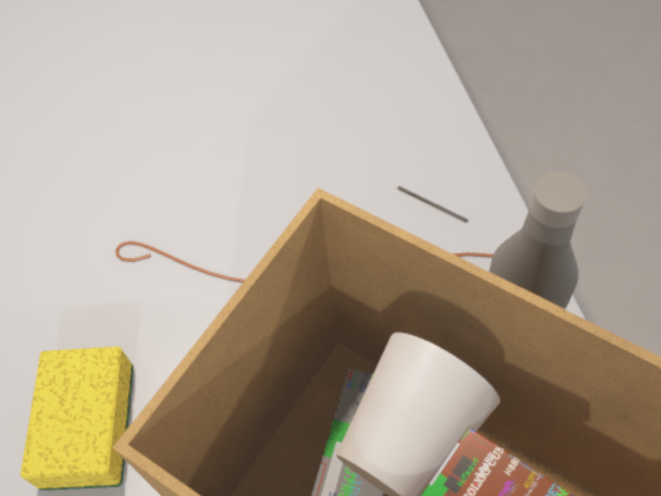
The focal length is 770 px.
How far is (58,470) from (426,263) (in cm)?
33.4

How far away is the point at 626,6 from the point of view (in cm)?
180.7

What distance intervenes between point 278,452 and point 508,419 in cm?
18.4

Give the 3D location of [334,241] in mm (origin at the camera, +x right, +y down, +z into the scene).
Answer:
(3, -5, 522)

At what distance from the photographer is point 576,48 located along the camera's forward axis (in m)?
1.749

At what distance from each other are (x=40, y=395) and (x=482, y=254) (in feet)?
1.319

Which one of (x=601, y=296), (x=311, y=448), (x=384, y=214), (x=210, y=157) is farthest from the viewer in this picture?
(x=601, y=296)

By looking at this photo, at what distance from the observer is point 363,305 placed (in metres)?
0.577

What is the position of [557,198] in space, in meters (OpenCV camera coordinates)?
(0.134, -0.029, 0.461)

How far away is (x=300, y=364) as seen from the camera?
606 mm

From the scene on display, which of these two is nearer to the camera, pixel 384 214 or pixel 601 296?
pixel 384 214

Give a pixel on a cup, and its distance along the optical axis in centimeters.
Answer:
[413,417], 44.3 centimeters

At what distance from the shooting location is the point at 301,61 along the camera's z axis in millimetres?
855

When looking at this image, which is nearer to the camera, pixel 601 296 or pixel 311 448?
pixel 311 448

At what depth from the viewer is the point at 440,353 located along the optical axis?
0.452 metres

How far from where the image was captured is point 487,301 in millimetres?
465

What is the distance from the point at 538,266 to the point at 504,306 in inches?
2.39

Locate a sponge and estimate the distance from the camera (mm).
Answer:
(78, 419), 607 mm

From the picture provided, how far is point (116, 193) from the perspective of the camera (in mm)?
775
